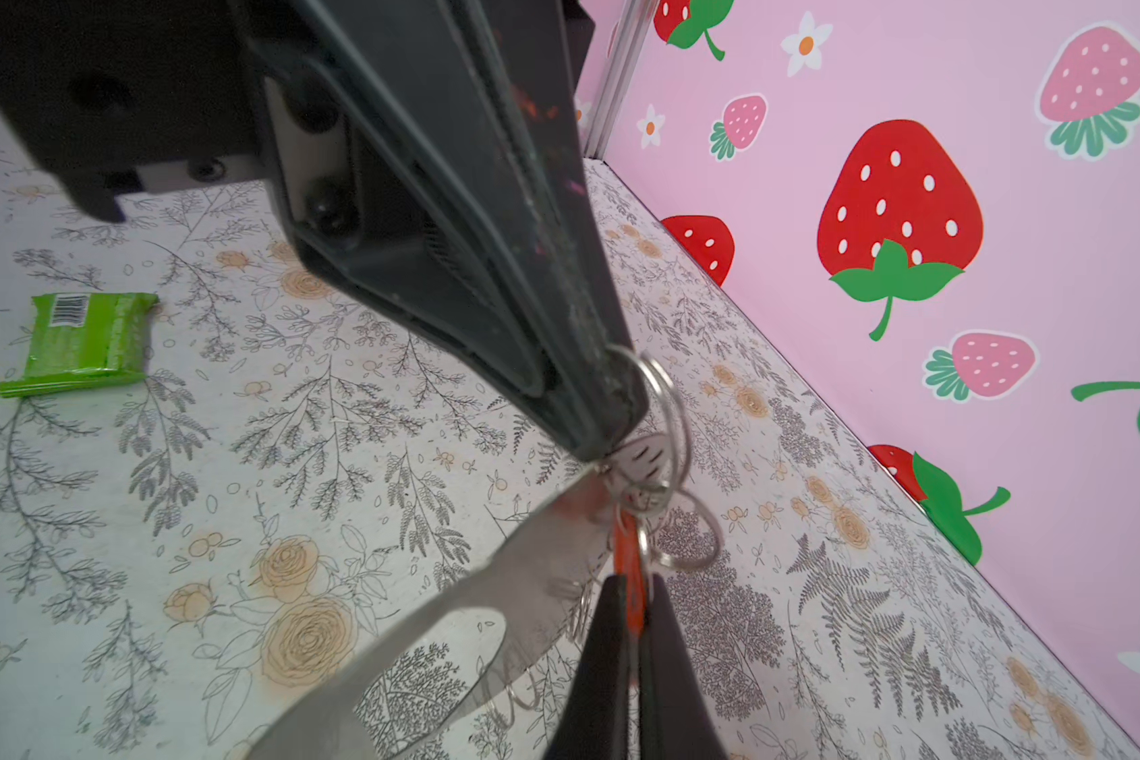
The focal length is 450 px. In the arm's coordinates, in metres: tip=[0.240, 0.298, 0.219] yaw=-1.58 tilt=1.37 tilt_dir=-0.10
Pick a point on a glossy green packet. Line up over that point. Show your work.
Glossy green packet: pixel (105, 365)
Going straight down, the gripper lands: below the image
Error right in the image ≈ -0.248 m
Error up in the image ≈ 0.161 m
Image right, in the arm's axes = (cos(yaw), sin(yaw)) = (cos(-1.58), sin(-1.58)) = (-0.009, -1.000)
Image up, in the arm's axes = (-sin(yaw), cos(yaw)) = (1.000, -0.009)
Move = error right × image right + error up × image up = -0.248 × (-0.009, -1.000) + 0.161 × (1.000, -0.009) = (0.163, 0.247) m
New position = tip + move = (0.240, 0.298) + (0.163, 0.247) = (0.403, 0.545) m
Distance to move = √(0.163² + 0.247²) = 0.296 m
Lined up to begin with (within 0.02 m)? 0.296 ≥ 0.02, so no
